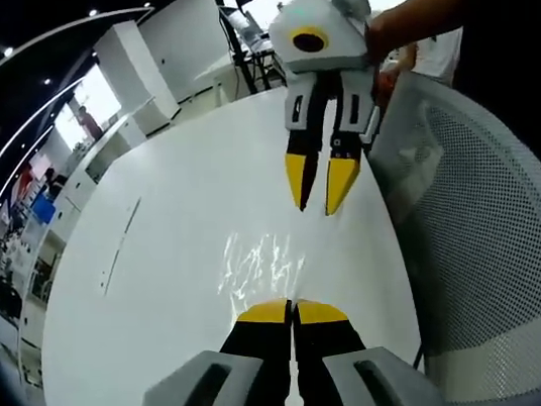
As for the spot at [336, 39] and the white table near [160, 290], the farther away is the white table near [160, 290].
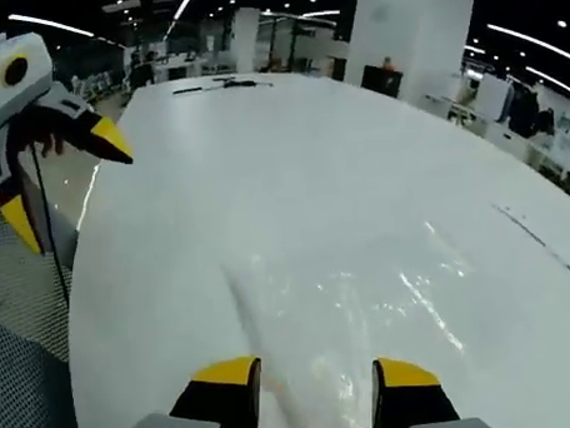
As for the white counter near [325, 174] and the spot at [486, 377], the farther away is the white counter near [325, 174].
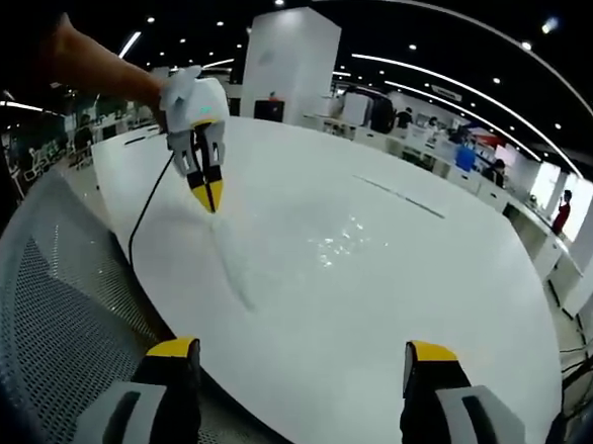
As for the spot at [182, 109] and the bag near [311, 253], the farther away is the bag near [311, 253].
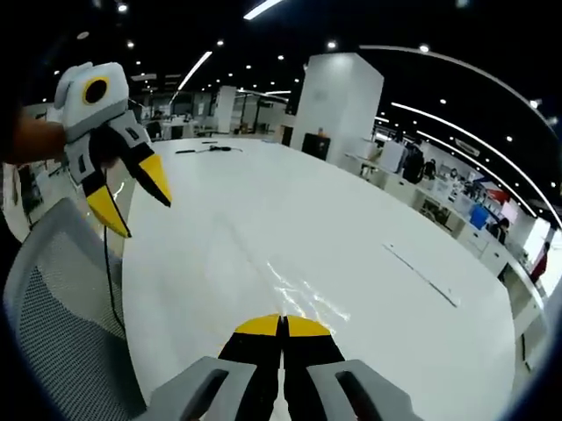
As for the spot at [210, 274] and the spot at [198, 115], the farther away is the spot at [198, 115].
